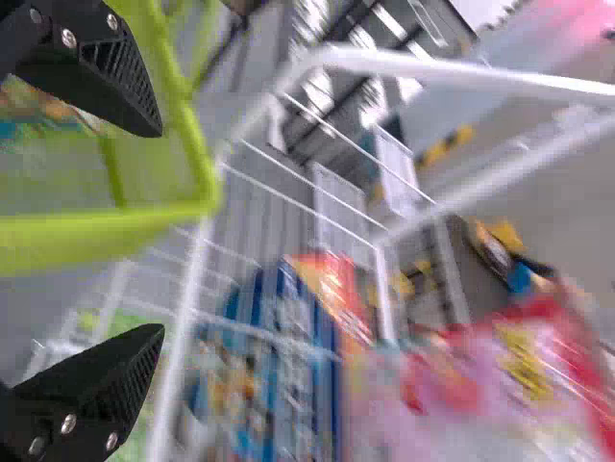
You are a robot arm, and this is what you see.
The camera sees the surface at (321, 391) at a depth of 38.7 cm.
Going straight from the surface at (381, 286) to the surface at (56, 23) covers 43.5 cm.
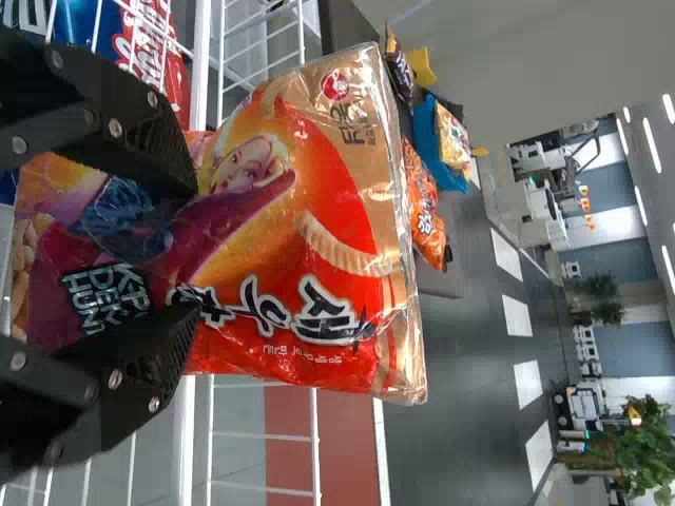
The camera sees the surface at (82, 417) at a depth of 10.5 cm.
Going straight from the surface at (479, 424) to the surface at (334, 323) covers 401.3 cm.
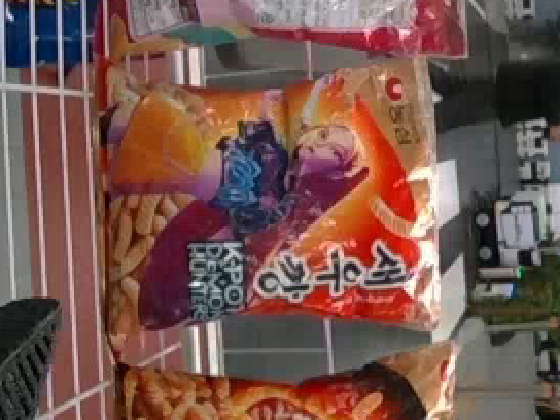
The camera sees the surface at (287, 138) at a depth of 47.1 cm.
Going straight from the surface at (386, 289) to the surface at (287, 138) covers 10.6 cm.
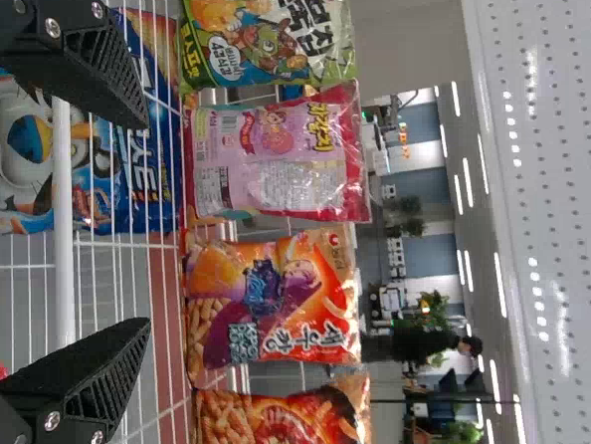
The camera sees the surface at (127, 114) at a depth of 15.6 cm.
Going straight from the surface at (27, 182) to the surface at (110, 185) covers 9.4 cm.
